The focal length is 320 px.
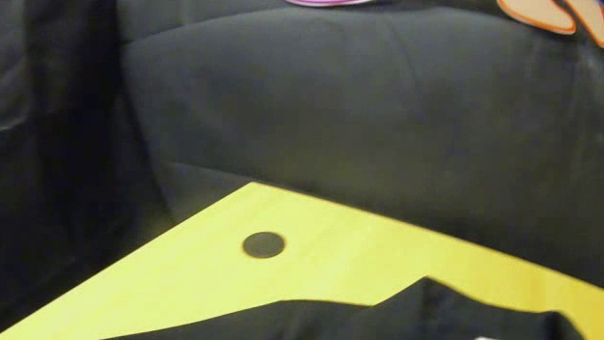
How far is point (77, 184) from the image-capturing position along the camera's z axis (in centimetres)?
63.6

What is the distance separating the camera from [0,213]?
451 millimetres

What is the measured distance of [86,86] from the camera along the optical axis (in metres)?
0.614

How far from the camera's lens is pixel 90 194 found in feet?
2.206

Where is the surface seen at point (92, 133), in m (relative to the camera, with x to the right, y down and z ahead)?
(-0.488, -0.133, 0.653)

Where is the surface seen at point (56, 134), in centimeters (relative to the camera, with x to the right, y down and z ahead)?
(-53.0, -13.4, 56.6)

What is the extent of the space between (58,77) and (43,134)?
15.4cm

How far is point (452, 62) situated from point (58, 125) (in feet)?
2.419

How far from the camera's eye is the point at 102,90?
65.6 cm

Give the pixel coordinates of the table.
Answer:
(353, 259)

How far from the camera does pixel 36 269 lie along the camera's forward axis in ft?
1.761

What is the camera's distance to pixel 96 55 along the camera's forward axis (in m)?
0.614

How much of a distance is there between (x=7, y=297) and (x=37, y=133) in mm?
462

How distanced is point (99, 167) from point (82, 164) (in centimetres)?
5.3

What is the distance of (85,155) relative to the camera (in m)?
0.646
